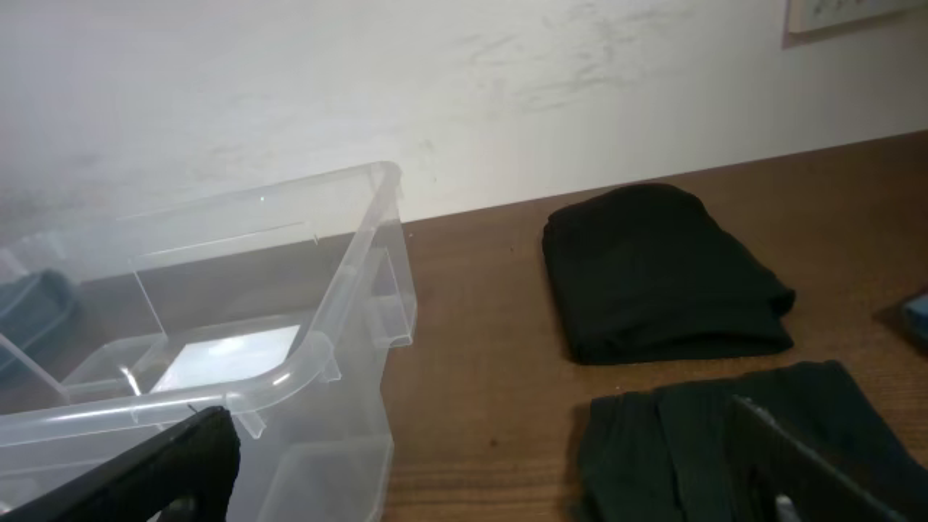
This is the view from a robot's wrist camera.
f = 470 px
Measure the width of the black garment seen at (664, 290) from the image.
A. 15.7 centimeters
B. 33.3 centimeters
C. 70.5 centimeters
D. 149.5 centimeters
A
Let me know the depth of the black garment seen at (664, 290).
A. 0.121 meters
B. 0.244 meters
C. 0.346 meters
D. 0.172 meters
C
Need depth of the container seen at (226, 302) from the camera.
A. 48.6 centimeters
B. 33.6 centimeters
A
